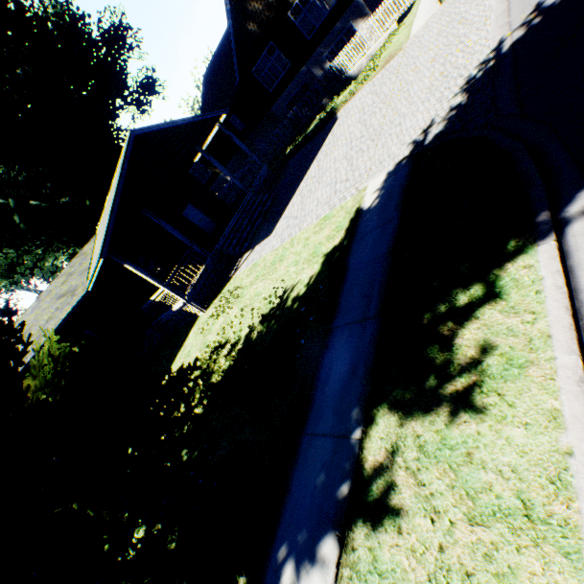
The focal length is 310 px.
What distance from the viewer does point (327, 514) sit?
3.39m

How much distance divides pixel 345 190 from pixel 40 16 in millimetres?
35440

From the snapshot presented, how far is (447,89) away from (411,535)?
29.2 feet

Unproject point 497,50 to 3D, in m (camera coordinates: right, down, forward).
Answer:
(4.45, -5.24, 6.69)

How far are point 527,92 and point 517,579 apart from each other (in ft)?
21.2

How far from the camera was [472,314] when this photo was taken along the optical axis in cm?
343

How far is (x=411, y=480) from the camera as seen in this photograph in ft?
9.52

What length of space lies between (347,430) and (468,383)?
5.16 feet

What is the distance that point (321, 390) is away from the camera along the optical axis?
464 centimetres

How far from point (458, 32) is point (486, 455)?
1154 centimetres

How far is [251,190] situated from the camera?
56.6 feet

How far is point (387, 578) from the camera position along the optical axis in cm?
260

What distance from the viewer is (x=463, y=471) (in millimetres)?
2624

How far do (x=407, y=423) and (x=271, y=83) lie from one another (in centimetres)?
3243

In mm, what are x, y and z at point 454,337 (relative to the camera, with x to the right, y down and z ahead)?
(1822, 510, 3437)

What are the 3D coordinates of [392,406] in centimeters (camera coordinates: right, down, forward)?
(116, 132, 353)

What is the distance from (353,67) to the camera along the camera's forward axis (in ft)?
75.6

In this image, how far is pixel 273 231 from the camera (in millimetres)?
12605

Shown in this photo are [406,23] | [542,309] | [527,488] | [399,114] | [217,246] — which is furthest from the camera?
[406,23]

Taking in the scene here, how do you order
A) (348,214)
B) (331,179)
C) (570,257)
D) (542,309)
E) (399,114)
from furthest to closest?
(331,179) → (399,114) → (348,214) → (570,257) → (542,309)

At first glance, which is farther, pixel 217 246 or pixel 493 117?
pixel 217 246

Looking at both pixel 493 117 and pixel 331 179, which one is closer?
pixel 493 117

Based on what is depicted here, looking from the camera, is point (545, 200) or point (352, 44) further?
point (352, 44)
